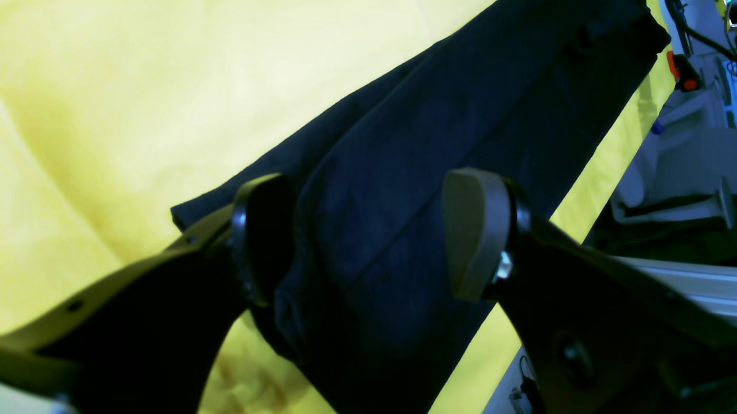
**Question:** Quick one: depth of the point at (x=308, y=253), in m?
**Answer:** 0.168 m

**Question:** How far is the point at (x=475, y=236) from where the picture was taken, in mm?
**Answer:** 84 mm

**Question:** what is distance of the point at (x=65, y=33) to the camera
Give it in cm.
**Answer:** 12.4 cm

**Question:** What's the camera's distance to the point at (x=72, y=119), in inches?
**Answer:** 4.9 in

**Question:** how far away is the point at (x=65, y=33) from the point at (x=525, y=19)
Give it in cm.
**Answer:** 32.5 cm

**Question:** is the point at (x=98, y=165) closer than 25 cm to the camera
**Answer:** yes

